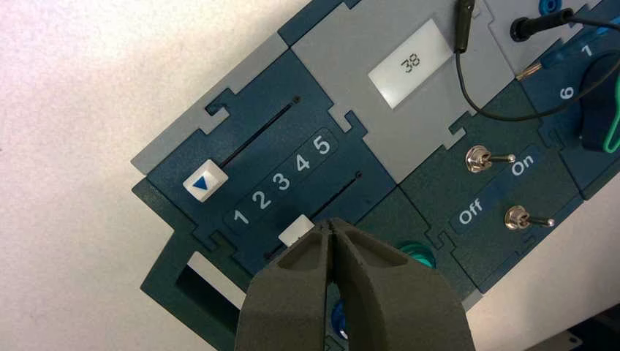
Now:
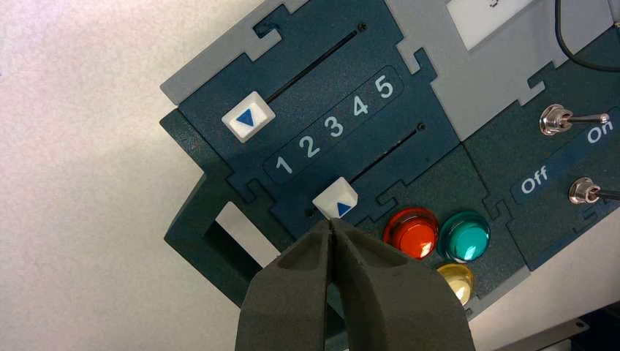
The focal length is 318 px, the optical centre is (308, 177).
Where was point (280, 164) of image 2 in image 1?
[237, 217]
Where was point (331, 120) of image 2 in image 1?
[278, 176]
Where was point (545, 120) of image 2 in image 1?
[470, 160]
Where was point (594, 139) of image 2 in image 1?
[518, 172]
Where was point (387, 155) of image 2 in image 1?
[331, 201]
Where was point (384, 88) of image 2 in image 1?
[322, 146]
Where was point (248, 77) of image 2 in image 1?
[203, 147]
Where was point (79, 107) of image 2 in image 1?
[69, 171]
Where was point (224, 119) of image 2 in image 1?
[184, 184]
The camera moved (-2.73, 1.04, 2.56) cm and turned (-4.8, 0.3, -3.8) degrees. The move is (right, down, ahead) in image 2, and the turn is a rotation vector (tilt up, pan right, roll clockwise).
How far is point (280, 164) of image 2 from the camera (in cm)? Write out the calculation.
Match in image 1: (237, 217)
Lens distortion: small
Corrected for the turn = (237, 217) rotated by (4.8, -0.3, 3.8) degrees = (234, 185)
Shift in x = 234 − 280 = -46 px
Pixels from centre = 234 − 308 = -74 px
Depth = (focal length × move right − pixels from centre × move ahead) / shift = (318 × (-2.73) − (-74) × 2.56) / (-46) = (-868.14 − (-189.44)) / (-46) = -678.7 / (-46) = 14.8 cm
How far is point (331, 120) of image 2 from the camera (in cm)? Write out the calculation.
Match in image 1: (278, 176)
Lens distortion: small
Corrected for the turn = (278, 176) rotated by (4.8, -0.3, 3.8) degrees = (277, 147)
Shift in x = 277 − 331 = -54 px
Pixels from centre = 277 − 308 = -31 px
Depth = (focal length × move right − pixels from centre × move ahead) / shift = (318 × (-2.73) − (-31) × 2.56) / (-54) = (-868.14 − (-79.36)) / (-54) = -788.78 / (-54) = 14.6 cm
